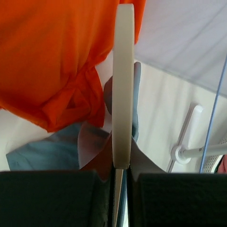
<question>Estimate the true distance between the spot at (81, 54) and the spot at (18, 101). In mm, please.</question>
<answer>187</answer>
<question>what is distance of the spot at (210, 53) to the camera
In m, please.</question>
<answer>0.523</answer>
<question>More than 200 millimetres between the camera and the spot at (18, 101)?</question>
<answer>Yep.</answer>
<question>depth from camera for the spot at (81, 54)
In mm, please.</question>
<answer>461</answer>
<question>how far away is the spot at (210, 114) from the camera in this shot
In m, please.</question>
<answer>0.638</answer>
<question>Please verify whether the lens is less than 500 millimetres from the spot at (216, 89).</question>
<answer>Nope.</answer>
